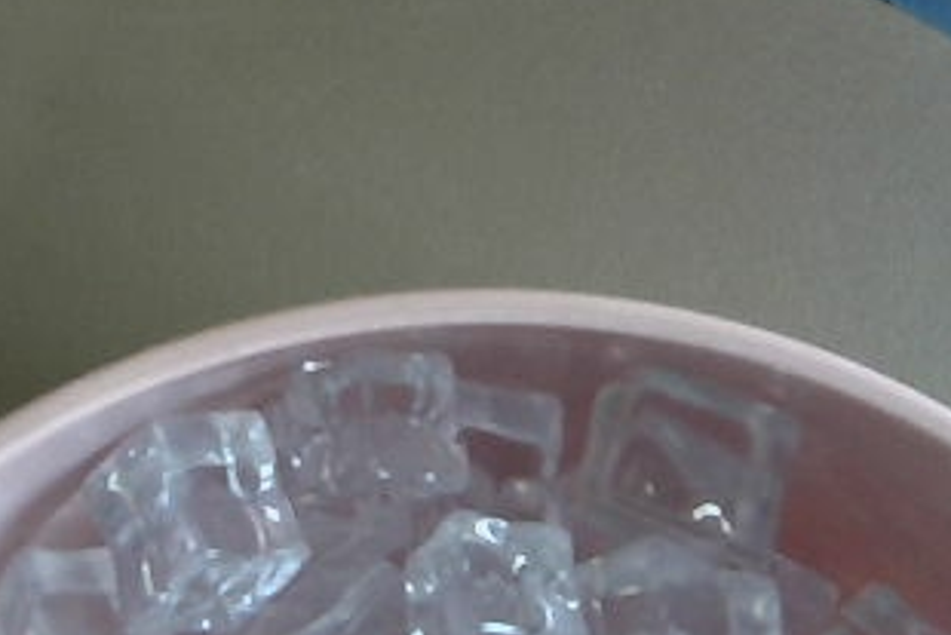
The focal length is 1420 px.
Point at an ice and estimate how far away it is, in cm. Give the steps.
Location: (191, 510)
Edge pixels: (163, 418), (229, 626)
Apparent span = sqrt((229 - 163)^2 + (626 - 418)^2) = 218 px
Real span: about 3.0 cm
Distance from the camera = focal length * real span / apparent span = 1420 * 3.0 / 218 = 19.5 cm
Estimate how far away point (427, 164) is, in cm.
24.8
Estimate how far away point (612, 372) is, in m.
0.19
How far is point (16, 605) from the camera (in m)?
0.20
